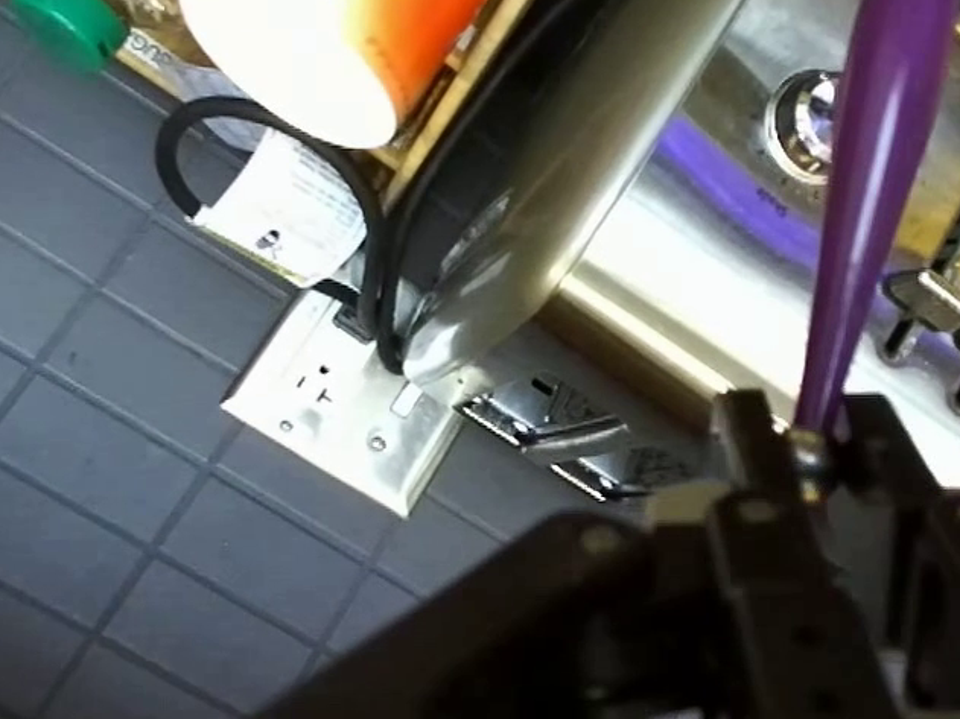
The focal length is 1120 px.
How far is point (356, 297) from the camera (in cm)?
55.4
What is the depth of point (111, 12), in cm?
42.9
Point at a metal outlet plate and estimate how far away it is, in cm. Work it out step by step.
Position in the image: (314, 392)
Opposite edges: (263, 345), (443, 456)
Size in the image = √((443 − 263)² + (456 − 345)²) = 211 px
True size ≈ 11.3 cm
Depth = focal length × true size / size in the image = 1120 × 11.3 / 211 = 60.0 cm
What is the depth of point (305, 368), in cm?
59.9
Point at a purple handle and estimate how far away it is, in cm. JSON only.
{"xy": [909, 9], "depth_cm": 13.7}
